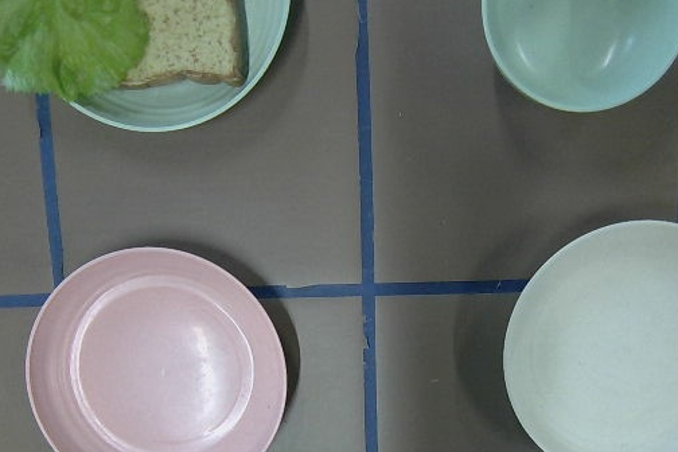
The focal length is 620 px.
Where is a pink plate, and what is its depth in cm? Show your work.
Pixel: (158, 374)
Opposite edges: (26, 375), (287, 375)
Span in pixels = 287 - 26 = 261 px
Real span: about 20.2 cm
Distance from the camera = focal length * real span / span in pixels = 620 * 20.2 / 261 = 48.0 cm
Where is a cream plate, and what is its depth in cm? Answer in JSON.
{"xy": [639, 349], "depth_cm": 48.4}
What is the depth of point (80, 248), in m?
0.48
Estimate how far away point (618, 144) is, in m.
0.47
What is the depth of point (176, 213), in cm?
48.0
